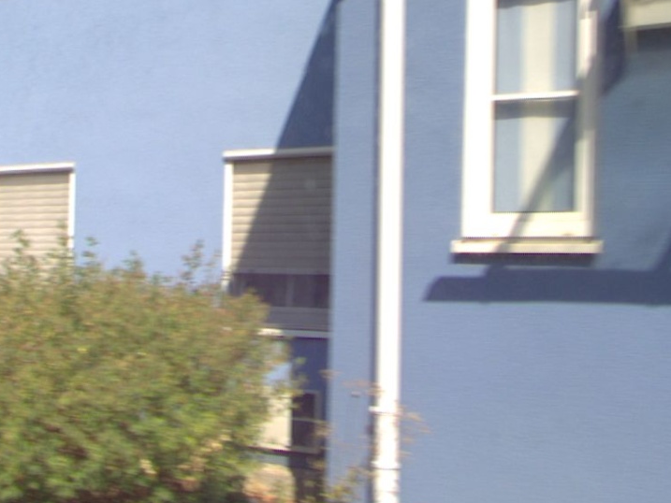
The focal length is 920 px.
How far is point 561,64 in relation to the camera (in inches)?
179

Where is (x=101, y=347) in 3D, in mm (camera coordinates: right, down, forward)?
(-1064, 417, 4067)

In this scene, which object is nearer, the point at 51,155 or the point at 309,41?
the point at 309,41

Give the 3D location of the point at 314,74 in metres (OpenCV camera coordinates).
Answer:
(-0.16, -1.19, 6.48)

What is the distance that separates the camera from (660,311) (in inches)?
163

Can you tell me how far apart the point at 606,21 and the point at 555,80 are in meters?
0.33

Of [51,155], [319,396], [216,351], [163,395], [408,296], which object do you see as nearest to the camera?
[163,395]

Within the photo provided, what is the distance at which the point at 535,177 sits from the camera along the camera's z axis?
4577 mm

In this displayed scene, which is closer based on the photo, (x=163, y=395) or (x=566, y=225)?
(x=163, y=395)

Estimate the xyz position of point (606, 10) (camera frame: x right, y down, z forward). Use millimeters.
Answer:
(1226, -1057, 4388)

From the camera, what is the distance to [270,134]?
6599mm

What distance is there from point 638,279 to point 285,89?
3.18 m

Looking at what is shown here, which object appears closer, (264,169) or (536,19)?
(536,19)

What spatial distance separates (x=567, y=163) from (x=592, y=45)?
53cm

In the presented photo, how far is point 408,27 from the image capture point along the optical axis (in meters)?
4.61

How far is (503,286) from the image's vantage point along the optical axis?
440 centimetres

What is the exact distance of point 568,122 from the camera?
14.8ft

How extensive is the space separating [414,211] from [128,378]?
160 centimetres

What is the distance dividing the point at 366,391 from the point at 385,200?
3.00ft

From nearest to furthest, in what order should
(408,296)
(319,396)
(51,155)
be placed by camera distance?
(408,296) < (319,396) < (51,155)

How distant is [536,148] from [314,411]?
2.66 metres

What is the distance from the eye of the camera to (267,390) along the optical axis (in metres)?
4.31

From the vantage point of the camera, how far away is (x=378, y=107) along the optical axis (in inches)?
184
